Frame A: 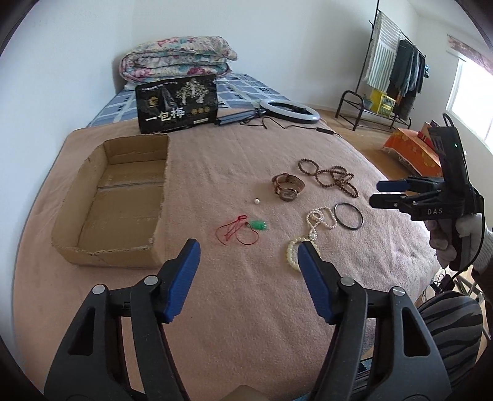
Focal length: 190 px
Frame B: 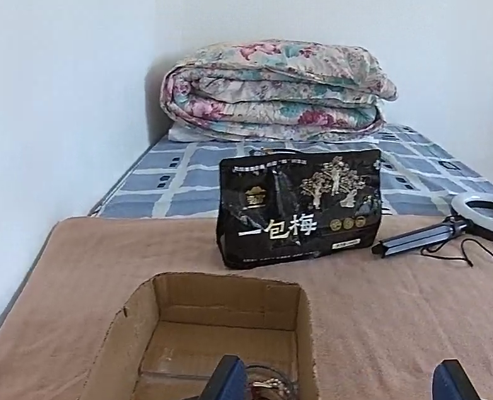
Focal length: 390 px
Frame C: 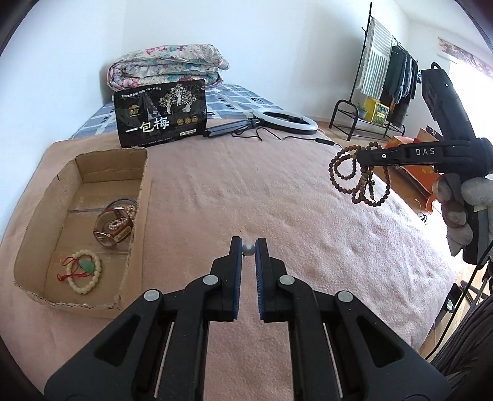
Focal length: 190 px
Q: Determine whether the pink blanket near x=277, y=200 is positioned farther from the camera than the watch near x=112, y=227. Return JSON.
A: {"result": true}
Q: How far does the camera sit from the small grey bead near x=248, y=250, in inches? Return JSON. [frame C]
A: {"result_in": 4.7}
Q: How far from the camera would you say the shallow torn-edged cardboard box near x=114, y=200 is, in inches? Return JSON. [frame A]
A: {"result_in": 11.1}
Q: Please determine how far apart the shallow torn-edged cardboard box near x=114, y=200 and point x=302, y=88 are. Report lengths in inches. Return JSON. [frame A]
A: {"result_in": 82.7}
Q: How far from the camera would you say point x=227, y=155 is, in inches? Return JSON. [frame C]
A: {"result_in": 16.7}
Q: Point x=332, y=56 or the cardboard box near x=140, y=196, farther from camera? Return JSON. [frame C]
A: {"result": "point x=332, y=56"}
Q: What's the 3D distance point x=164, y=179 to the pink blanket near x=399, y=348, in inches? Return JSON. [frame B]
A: {"result_in": 27.7}
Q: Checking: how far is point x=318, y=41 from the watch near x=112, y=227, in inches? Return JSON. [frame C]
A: {"result_in": 88.0}
